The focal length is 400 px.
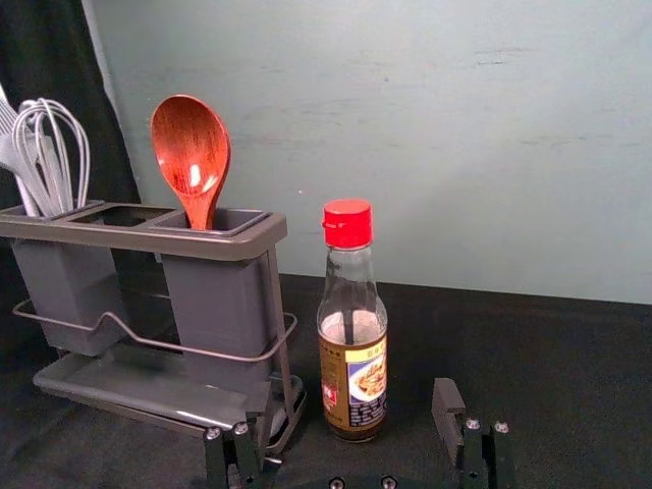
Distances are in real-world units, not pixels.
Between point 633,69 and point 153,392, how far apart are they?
77.1cm

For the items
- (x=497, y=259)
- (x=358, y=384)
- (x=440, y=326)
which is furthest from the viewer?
(x=497, y=259)

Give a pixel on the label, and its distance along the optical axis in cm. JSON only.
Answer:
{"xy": [352, 384], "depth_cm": 26.6}

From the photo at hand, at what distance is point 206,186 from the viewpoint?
274 mm

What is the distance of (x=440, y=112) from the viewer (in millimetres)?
702

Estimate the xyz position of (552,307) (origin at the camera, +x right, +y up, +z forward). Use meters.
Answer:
(0.254, -0.069, 0.446)

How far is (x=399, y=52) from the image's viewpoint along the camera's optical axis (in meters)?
0.683

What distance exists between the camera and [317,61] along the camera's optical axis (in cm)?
72.8

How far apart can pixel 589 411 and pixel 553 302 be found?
0.170m

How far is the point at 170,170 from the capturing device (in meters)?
0.282

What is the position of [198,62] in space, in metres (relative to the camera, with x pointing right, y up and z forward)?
(-0.253, 0.364, 0.794)

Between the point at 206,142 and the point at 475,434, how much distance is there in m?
0.237

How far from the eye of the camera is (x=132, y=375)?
348mm

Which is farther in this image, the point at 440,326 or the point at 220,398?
the point at 440,326

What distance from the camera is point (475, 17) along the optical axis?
2.079 ft

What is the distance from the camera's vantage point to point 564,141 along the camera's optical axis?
0.663 metres

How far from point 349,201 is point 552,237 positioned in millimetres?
623

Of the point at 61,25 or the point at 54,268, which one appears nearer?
the point at 54,268
